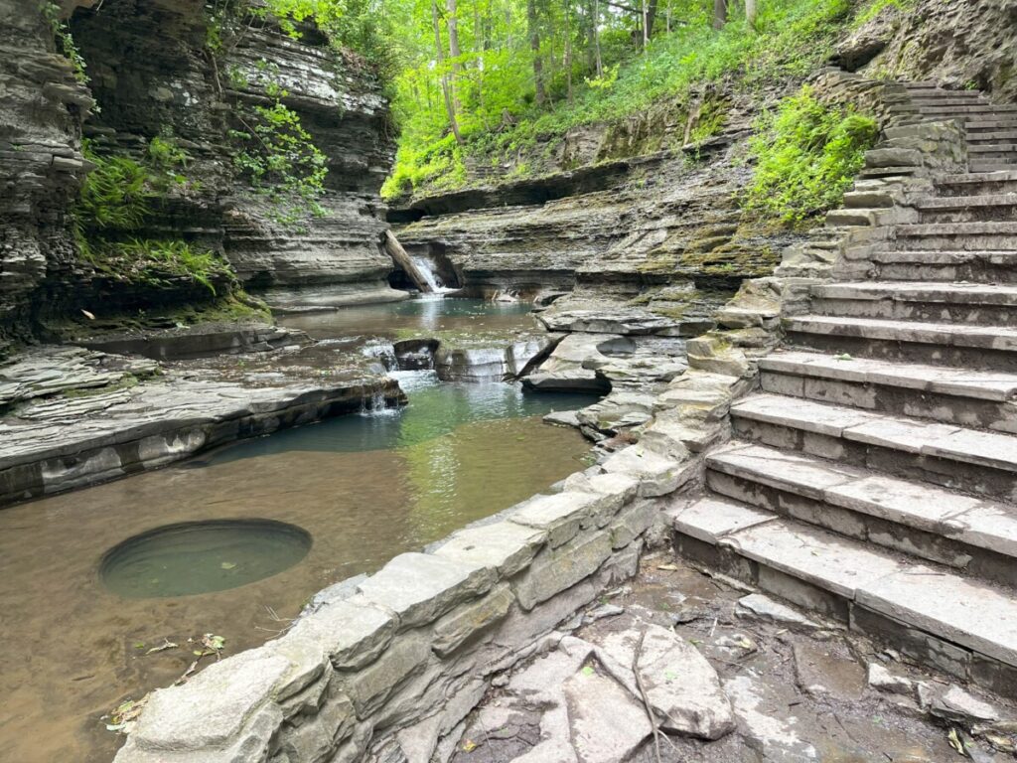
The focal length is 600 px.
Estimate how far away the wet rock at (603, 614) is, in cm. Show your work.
Edge pixels: (585, 621), (625, 609)
Physical size ~ 20.3 cm
Size in the image = sqrt((625 - 585)**2 + (621 - 609)**2) = 42 px
Depth = focal length * physical size / size in the image = 600 * 20.3 / 42 = 290.0 cm
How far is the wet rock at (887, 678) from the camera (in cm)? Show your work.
Edge pixels: (867, 670), (912, 693)
Physical size ~ 19.9 cm
Size in the image = sqrt((912 - 867)**2 + (693 - 670)**2) = 51 px
Depth = focal length * physical size / size in the image = 600 * 19.9 / 51 = 234.1 cm
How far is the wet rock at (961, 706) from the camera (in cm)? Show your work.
Edge pixels: (930, 706), (999, 716)
Physical size ~ 25.5 cm
Size in the image = sqrt((999 - 930)**2 + (716 - 706)**2) = 70 px
Depth = focal length * physical size / size in the image = 600 * 25.5 / 70 = 218.6 cm
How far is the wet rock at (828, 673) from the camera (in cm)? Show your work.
Edge pixels: (793, 662), (866, 683)
Physical size ~ 31.8 cm
Size in the image = sqrt((866 - 793)**2 + (683 - 662)**2) = 76 px
Depth = focal length * physical size / size in the image = 600 * 31.8 / 76 = 251.1 cm
